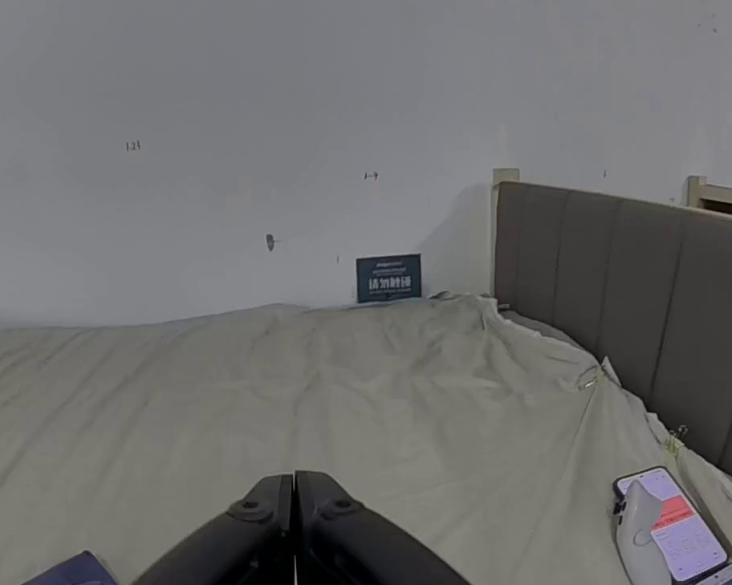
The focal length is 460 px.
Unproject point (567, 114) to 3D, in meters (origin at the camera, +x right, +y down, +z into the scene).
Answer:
(0.609, -0.514, 1.209)

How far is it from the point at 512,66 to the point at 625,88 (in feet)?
1.394

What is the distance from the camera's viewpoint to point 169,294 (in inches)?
45.22

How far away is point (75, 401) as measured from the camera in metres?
0.673

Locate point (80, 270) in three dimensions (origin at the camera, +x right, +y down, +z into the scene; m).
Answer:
(-0.779, -0.057, 1.084)

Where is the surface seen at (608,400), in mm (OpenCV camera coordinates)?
(361, 157, 608)

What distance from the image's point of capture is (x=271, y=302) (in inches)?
47.53

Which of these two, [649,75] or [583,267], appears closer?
[583,267]

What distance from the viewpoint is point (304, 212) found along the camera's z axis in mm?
1158

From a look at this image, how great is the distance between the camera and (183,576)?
0.200 ft

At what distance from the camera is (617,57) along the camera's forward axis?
3.893ft

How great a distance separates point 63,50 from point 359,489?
124.7 cm

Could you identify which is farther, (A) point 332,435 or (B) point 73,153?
(B) point 73,153

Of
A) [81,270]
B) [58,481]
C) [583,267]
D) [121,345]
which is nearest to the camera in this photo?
[58,481]

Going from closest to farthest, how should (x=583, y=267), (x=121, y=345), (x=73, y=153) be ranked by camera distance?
1. (x=583, y=267)
2. (x=121, y=345)
3. (x=73, y=153)

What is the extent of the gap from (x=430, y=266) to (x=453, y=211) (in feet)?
0.539

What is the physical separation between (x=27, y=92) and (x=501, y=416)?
53.07 inches

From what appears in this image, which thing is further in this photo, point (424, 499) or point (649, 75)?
point (649, 75)

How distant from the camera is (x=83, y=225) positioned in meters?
1.054

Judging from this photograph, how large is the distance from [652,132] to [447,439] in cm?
129.8

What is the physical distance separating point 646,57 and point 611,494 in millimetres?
1397

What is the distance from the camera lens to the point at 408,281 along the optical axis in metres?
1.258

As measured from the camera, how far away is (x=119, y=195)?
1054 millimetres
